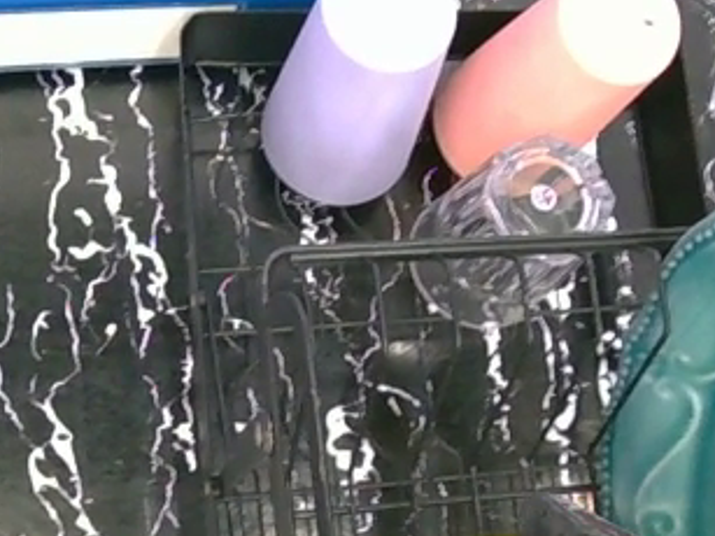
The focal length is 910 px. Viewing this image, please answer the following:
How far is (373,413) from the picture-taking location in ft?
1.705

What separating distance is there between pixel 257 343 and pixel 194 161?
11.5 centimetres

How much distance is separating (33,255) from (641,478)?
0.348 m

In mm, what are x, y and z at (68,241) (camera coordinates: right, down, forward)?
(-164, -15, 510)

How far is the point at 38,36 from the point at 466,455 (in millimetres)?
334

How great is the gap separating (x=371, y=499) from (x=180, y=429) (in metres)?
0.115

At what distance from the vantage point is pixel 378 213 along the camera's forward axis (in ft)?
1.830

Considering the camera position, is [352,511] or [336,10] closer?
[336,10]

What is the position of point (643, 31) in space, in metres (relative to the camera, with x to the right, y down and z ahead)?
(0.130, -0.107, 0.448)

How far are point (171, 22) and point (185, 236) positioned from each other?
0.382ft

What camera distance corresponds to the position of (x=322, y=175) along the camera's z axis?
49.8 centimetres

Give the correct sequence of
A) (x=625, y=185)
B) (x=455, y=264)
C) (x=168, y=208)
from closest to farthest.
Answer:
(x=455, y=264) < (x=168, y=208) < (x=625, y=185)

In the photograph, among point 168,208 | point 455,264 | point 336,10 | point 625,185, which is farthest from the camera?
point 625,185

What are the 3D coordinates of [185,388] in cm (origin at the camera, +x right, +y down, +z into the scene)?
(-9.7, 6.7, 49.9)

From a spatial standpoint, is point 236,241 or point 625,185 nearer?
point 236,241

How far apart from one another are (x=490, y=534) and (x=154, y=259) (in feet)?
0.816

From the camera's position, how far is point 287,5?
1.682ft

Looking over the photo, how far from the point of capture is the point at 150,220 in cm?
52.4

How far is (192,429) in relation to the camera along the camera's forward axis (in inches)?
19.40

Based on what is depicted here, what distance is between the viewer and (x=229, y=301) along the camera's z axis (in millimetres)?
521

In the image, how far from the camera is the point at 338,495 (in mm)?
500

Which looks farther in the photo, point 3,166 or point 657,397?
point 3,166

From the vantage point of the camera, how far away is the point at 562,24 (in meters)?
0.438
